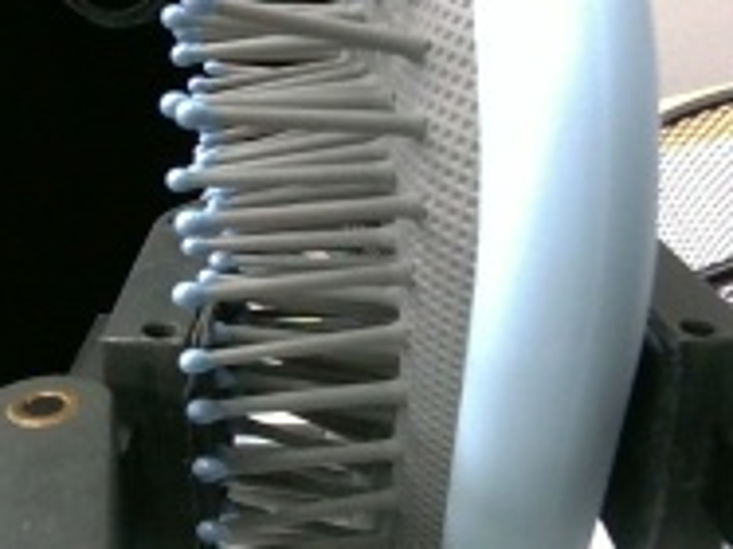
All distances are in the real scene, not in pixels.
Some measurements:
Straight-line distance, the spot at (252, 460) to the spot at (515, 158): 3.7 cm.
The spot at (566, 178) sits 6.5 cm from the camera.
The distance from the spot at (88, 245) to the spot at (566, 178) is 147.4 cm.
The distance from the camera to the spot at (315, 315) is 8.4 cm.
